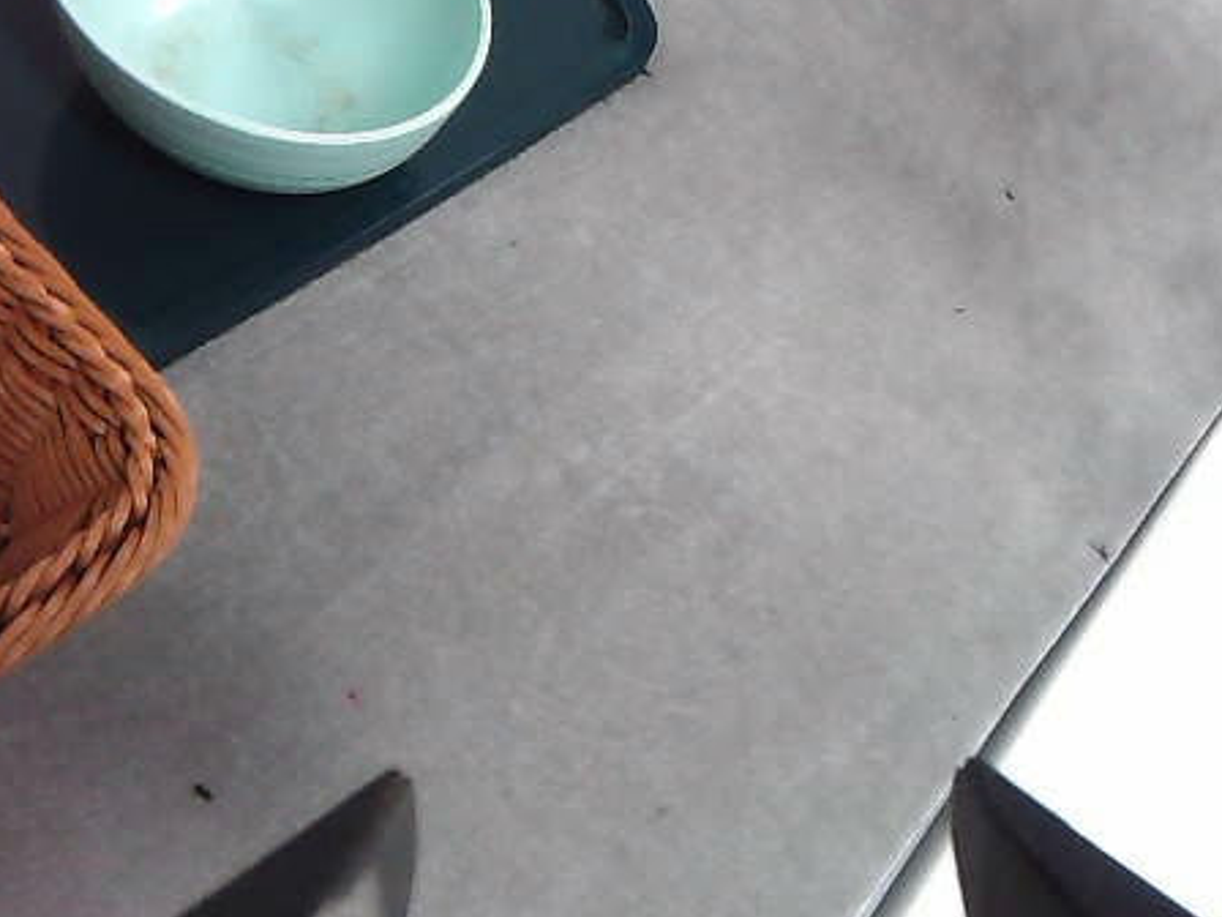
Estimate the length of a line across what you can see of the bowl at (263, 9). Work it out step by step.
Actual span ≈ 11.5 cm
Edges: (61, 20), (489, 20)
Apparent span = 489 - 61 = 428 px
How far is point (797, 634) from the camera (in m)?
0.396
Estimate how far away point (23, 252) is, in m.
0.277
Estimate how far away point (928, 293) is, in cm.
48.4
